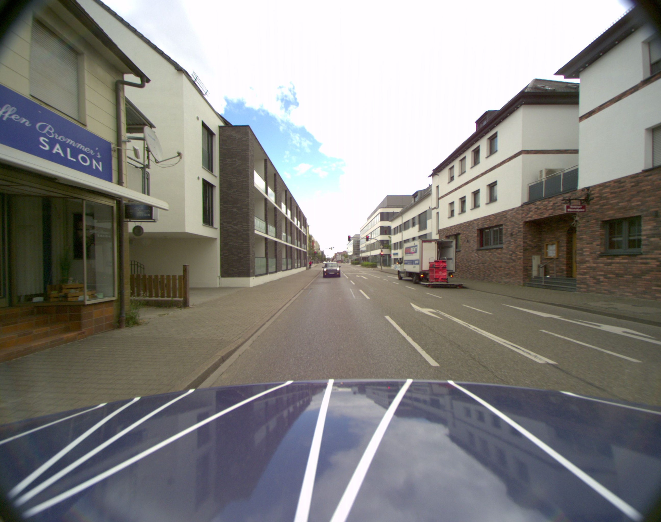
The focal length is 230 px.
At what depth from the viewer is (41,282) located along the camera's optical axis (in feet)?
15.1

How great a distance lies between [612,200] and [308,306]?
11697 millimetres

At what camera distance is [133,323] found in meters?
5.38

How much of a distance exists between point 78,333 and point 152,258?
415 inches

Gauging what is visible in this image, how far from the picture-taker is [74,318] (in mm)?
4266

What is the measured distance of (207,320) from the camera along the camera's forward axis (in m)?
6.61

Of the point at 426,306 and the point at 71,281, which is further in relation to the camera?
the point at 426,306

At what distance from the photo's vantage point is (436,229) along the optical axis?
25.1m

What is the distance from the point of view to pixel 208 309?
8.03 metres

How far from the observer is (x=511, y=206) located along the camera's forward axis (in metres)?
13.1

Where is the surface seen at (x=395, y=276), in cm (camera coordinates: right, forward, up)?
(681, 2486, -141)

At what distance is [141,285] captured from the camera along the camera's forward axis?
24.2 ft

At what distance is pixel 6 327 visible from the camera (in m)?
3.83

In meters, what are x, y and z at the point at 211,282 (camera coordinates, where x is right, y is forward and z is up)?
(-6.85, 13.18, -1.07)

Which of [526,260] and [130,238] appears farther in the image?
[526,260]

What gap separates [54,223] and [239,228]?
860 cm

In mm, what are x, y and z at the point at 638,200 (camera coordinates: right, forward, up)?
(10173, 7702, 2084)

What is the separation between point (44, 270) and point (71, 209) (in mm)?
1373

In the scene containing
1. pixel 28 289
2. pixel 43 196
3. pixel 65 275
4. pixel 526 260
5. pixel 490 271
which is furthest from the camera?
pixel 490 271

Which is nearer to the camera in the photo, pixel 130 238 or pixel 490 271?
pixel 130 238

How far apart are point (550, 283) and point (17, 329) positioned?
17.4 m

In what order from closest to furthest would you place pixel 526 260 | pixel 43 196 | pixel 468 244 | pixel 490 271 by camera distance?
pixel 43 196, pixel 526 260, pixel 490 271, pixel 468 244

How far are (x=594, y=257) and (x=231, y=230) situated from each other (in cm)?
1658
